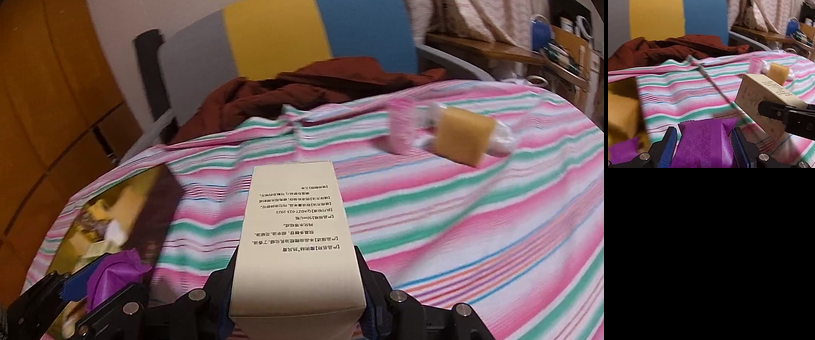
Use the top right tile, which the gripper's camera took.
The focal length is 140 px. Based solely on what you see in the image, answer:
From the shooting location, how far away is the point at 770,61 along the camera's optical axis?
56.3cm

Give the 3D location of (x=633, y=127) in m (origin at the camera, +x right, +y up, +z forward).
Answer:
(-0.124, -0.068, 0.188)

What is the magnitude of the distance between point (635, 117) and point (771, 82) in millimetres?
217

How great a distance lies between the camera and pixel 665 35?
0.872 m

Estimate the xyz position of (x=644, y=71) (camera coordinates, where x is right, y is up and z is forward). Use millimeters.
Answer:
(-195, 39, 371)

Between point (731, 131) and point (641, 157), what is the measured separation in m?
0.070

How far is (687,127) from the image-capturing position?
0.342ft

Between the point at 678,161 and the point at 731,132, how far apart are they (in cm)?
4.7

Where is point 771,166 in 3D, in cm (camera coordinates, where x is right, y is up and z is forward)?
(3.5, -4.5, 6.3)

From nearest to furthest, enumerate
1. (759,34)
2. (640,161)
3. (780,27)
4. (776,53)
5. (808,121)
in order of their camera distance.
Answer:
(640,161) → (808,121) → (776,53) → (759,34) → (780,27)

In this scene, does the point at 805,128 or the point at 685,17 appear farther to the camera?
the point at 685,17

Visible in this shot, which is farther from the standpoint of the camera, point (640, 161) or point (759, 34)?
point (759, 34)

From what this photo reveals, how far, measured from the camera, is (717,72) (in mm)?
412

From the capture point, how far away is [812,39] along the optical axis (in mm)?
1675

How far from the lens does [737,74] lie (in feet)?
1.364

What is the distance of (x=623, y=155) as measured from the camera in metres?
0.152

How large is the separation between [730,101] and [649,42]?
50.0 centimetres

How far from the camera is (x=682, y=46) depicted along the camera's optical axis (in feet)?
1.871

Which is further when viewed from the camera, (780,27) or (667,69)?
(780,27)

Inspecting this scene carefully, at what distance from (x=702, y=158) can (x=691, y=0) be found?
105.2 centimetres

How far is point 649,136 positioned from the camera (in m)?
0.193

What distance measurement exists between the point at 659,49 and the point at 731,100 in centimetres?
37.7

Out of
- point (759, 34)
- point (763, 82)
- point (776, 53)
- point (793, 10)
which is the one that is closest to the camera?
point (763, 82)
